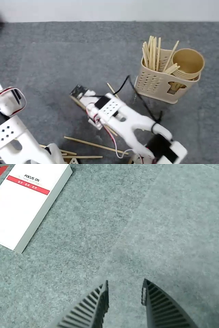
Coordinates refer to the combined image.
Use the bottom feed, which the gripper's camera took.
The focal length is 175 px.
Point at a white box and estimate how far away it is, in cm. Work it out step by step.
Position in the image: (27, 199)
Edge pixels: (1, 183), (47, 212)
Span in pixels = √((47 − 1)² + (212 − 183)²) = 54 px
Real span ≈ 10.1 cm
Distance = focal length × real span / span in pixels = 175 × 10.1 / 54 = 32.7 cm
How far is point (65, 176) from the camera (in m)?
0.323
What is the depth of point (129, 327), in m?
0.255
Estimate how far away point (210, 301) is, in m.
0.257
